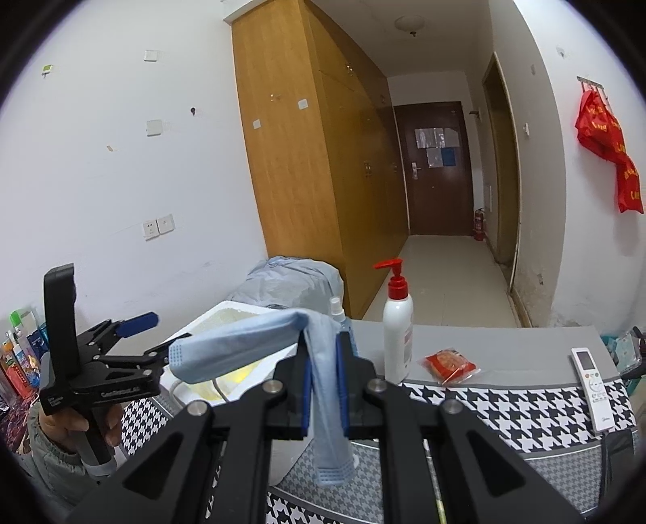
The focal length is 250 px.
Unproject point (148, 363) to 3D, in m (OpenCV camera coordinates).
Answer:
(-0.136, 0.069, 0.148)

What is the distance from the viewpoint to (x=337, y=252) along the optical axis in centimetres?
151.0

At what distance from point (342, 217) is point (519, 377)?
1311mm

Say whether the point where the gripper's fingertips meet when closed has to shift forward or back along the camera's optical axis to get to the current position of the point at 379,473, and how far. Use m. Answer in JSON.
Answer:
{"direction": "forward", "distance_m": 0.093}

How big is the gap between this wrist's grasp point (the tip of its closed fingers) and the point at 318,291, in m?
1.24

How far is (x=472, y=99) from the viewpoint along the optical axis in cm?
226.1

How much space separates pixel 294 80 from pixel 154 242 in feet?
3.96

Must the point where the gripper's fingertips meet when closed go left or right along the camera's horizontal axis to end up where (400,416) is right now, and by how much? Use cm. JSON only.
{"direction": "right", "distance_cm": 2.2}

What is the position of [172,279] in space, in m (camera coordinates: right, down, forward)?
(-0.776, 0.024, 1.103)

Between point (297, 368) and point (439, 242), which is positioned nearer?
point (297, 368)

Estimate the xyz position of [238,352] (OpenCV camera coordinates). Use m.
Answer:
(-0.040, 0.037, 0.107)

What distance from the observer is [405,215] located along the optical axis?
3500 millimetres

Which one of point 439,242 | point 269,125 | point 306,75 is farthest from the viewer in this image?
point 439,242

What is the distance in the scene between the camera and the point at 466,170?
2.90 metres

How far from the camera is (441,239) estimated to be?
3303 millimetres

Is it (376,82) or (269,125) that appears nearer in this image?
(269,125)

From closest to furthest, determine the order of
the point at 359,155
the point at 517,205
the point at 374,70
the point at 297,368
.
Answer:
the point at 297,368
the point at 359,155
the point at 517,205
the point at 374,70

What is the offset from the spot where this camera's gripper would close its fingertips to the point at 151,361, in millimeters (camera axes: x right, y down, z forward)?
(-136, 32, 22)

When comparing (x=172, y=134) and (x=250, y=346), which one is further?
(x=172, y=134)

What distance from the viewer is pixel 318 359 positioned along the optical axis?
3.96 inches

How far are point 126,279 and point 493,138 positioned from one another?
317.1cm

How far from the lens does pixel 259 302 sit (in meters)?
1.28

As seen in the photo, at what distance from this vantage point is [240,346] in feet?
0.35

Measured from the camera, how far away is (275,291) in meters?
1.34

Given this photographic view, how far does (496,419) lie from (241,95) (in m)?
1.97

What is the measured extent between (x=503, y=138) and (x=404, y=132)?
168.9 centimetres

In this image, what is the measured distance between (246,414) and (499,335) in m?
0.50
